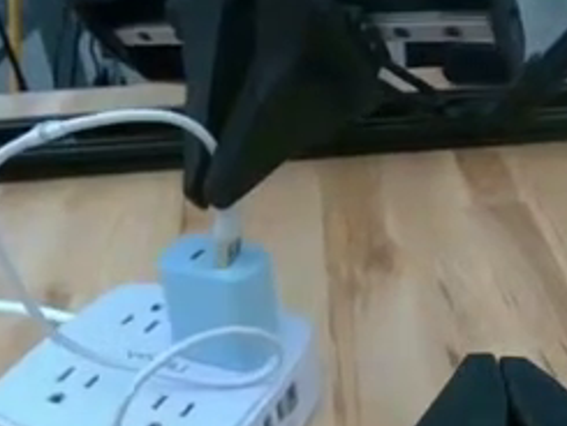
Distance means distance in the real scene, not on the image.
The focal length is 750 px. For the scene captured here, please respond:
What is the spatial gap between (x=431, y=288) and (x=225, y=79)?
0.187 m

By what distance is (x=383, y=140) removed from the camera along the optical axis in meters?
0.573

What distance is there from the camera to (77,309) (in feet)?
1.456

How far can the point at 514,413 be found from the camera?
0.081 m

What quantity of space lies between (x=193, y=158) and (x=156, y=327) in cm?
9.8

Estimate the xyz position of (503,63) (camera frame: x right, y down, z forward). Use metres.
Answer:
(0.083, -0.057, 0.278)

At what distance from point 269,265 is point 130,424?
0.080m

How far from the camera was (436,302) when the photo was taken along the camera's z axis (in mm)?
409

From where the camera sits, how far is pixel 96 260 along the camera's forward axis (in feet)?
1.598

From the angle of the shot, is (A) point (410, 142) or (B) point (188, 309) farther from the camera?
(A) point (410, 142)

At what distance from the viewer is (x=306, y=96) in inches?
11.69

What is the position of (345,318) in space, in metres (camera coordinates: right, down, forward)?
(0.035, 0.057, 0.407)

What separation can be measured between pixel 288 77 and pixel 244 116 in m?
0.022

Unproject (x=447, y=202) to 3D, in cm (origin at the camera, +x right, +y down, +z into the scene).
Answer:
(11.2, -0.7, 50.0)

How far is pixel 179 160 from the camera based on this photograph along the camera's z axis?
1.933 ft

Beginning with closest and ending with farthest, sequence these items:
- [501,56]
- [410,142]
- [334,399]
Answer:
[501,56], [334,399], [410,142]

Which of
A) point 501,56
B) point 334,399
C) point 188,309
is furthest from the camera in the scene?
point 334,399

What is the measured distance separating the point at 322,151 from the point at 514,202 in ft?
0.514

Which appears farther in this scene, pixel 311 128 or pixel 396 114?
pixel 396 114

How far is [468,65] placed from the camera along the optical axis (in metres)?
0.288

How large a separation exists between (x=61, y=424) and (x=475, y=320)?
20.6 cm

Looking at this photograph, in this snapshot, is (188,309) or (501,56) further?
(188,309)

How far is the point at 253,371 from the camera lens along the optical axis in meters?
0.311
